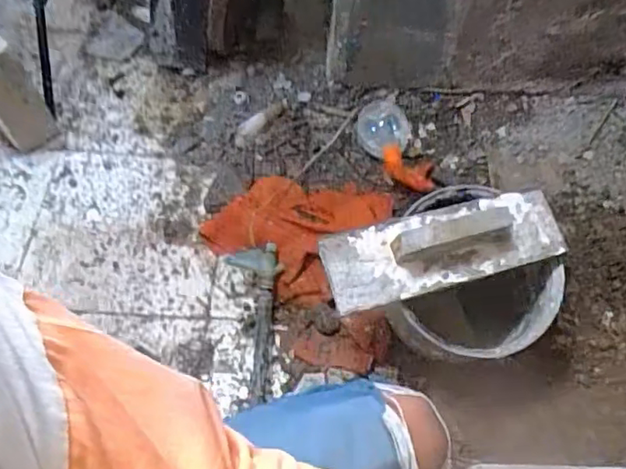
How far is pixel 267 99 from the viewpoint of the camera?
1.153 meters

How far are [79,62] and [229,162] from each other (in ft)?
1.242

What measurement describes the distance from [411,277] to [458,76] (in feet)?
1.763

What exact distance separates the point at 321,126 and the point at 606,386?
0.654m

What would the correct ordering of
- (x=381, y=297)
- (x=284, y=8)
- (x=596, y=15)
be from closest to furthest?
1. (x=381, y=297)
2. (x=596, y=15)
3. (x=284, y=8)

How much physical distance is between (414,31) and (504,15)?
155 mm

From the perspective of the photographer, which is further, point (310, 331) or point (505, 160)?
point (505, 160)

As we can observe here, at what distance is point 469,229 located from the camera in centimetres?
70.5

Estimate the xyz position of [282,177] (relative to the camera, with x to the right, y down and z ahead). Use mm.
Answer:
(-52, -98, 1012)

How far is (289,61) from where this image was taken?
1189 millimetres

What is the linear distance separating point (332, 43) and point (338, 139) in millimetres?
195

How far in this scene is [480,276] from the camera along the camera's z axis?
0.727 metres

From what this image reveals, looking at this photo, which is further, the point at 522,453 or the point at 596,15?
the point at 596,15

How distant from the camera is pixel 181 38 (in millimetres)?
1117

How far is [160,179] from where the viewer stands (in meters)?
1.032

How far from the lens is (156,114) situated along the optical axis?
3.614ft

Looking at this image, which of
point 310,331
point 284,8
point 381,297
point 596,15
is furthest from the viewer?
point 284,8

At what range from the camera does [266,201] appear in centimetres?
95.6

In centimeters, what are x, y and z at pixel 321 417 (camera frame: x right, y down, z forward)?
(0.9, 18.2, 58.1)

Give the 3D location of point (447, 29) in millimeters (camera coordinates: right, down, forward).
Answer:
(238, -362, 1020)

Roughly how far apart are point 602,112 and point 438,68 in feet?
1.089

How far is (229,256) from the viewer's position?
0.917m

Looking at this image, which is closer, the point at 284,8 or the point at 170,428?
the point at 170,428
